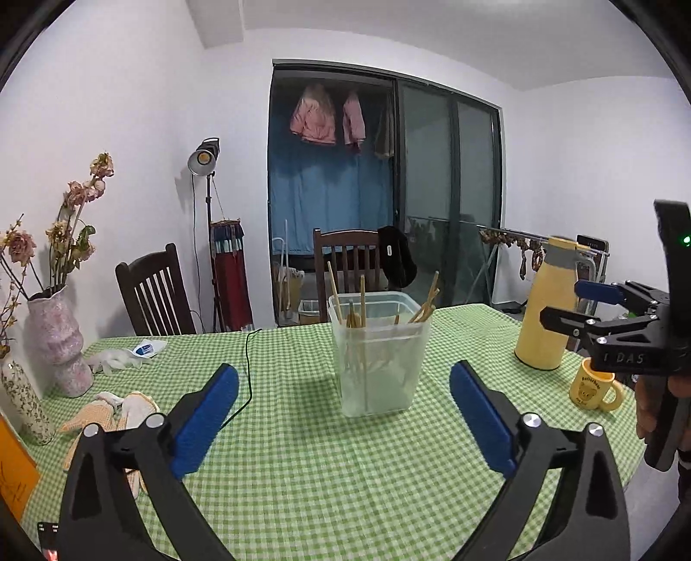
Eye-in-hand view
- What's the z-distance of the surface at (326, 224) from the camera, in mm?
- 3280 mm
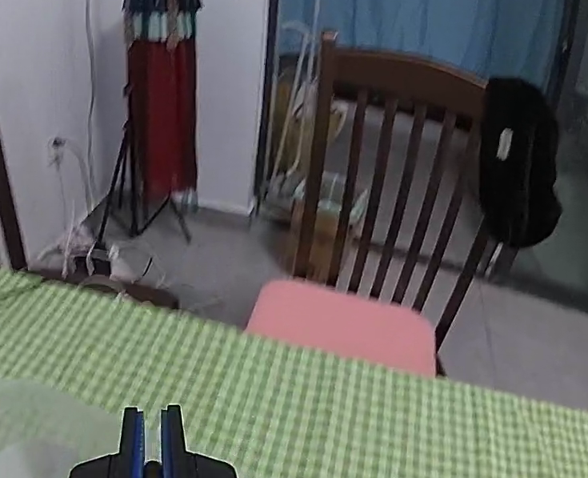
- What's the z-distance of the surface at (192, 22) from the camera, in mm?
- 1390 mm
